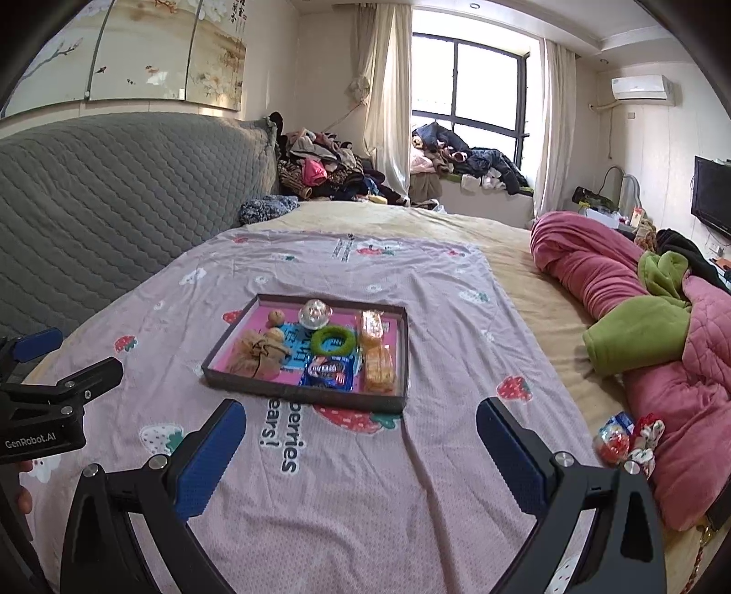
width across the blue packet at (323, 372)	7 centimetres
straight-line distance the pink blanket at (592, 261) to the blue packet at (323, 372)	77 centimetres
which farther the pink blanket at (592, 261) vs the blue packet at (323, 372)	the pink blanket
